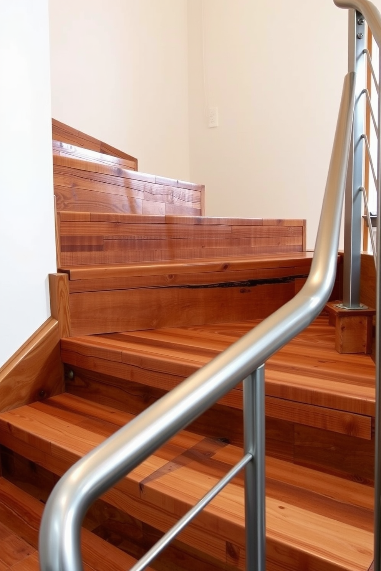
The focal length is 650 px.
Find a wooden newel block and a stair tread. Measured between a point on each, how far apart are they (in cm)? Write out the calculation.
Wooden newel block: pixel (351, 328), depth ≈ 186.0 cm
Stair tread: pixel (280, 368), depth ≈ 173.3 cm
Offset across the image ≈ 24.1 cm
Depth offset = 186.0 - 173.3 = 12.7 cm
Distance = √(offset across the image² + depth offset²) = √(24.1² + 12.7²) = 27.2 cm
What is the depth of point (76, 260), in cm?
217.8
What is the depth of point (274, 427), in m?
1.64
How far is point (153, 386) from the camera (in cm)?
184.5
